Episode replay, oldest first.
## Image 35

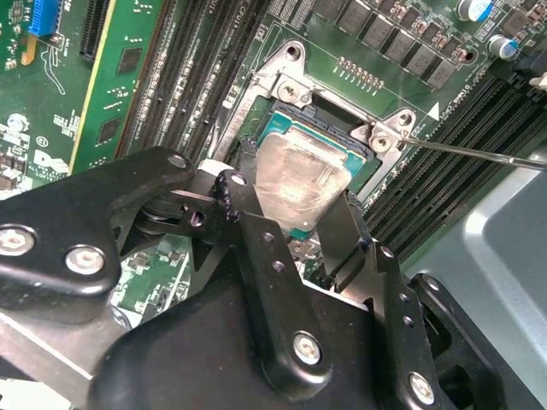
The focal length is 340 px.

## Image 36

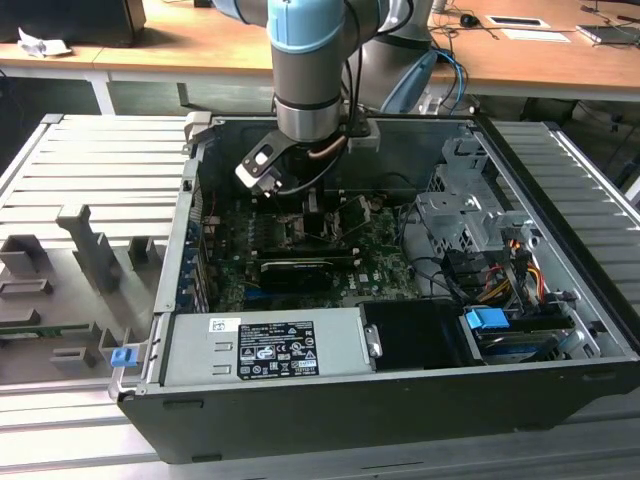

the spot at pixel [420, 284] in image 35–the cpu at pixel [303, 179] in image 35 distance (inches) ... 2.4
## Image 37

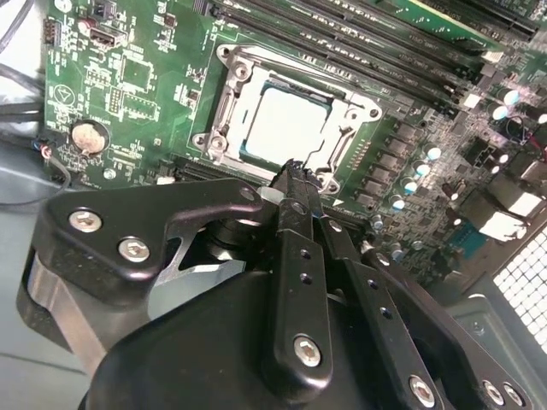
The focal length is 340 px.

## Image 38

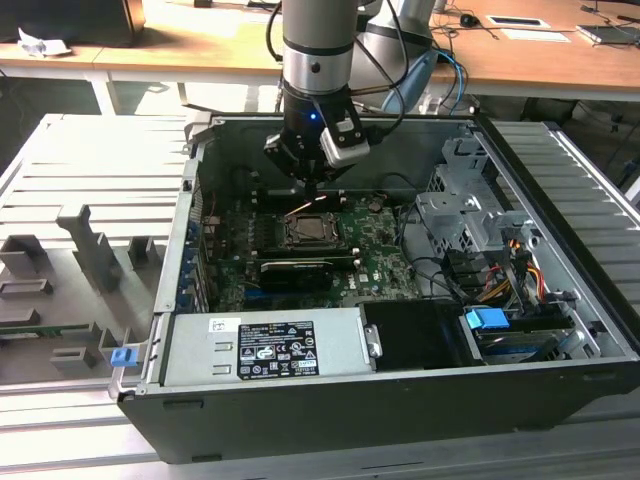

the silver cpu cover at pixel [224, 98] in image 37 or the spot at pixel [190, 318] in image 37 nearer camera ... spot at pixel [190, 318] in image 37
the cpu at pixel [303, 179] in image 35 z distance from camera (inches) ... 5.8
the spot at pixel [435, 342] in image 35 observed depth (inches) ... 3.9
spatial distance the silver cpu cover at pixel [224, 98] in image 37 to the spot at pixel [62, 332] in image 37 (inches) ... 6.1
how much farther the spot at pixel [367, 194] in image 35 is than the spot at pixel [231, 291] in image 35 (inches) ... 3.6
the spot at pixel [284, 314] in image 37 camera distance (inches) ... 2.7
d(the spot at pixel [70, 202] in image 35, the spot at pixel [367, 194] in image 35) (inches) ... 5.1
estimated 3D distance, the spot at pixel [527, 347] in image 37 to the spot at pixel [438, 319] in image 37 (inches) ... 5.5
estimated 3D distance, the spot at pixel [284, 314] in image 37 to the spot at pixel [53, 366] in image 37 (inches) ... 5.1
